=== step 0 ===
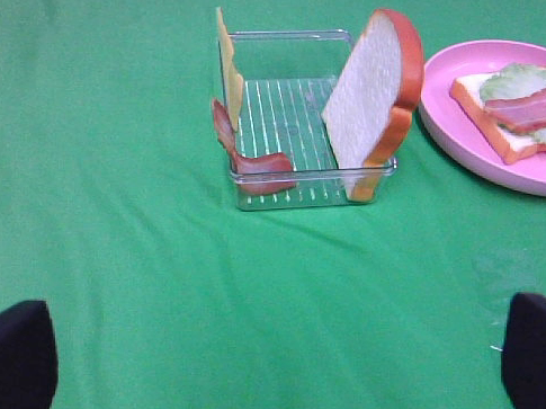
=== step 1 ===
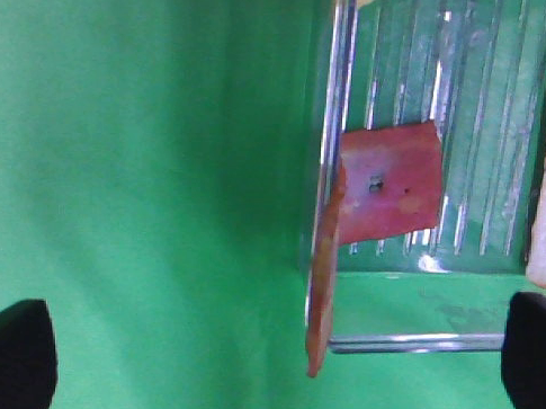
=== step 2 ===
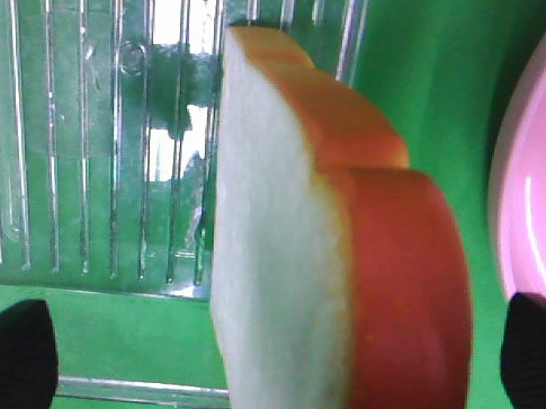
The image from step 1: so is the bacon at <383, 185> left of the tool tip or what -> no
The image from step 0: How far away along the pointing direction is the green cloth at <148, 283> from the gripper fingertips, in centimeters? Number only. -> 26.0
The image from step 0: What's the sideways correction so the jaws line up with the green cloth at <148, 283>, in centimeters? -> left by 9.3
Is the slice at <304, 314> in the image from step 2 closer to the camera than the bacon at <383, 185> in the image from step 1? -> yes
